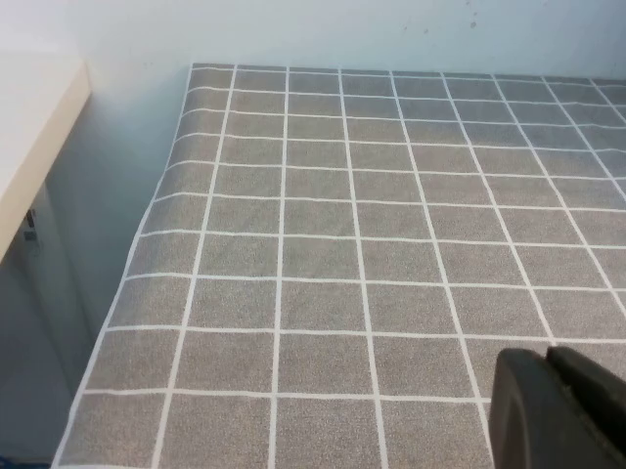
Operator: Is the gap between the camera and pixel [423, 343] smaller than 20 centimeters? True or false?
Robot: false
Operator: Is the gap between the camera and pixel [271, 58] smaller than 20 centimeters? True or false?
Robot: false
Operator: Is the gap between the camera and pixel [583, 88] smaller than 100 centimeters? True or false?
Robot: true
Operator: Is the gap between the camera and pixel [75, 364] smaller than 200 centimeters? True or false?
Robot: true
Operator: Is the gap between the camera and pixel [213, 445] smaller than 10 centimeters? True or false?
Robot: false
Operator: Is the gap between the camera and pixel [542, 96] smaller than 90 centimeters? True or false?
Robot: true
